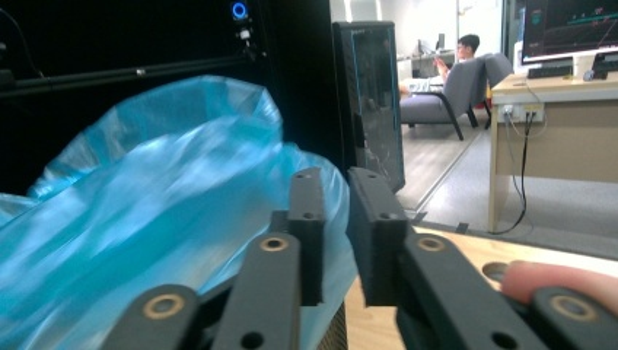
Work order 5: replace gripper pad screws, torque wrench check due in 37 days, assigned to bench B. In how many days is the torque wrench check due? 37 days
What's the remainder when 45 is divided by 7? It's 3
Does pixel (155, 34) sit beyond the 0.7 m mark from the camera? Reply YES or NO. YES.
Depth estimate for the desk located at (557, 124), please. Roughly 1.31 m.
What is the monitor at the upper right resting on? The monitor is on the light wood-topped desk.
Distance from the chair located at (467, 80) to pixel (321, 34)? Roughly 2.48 m.
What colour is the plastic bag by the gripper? The plastic bag is translucent light blue.
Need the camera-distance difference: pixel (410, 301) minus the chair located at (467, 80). Roughly -3.20 m.
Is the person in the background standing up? No, they're sitting in a chair.
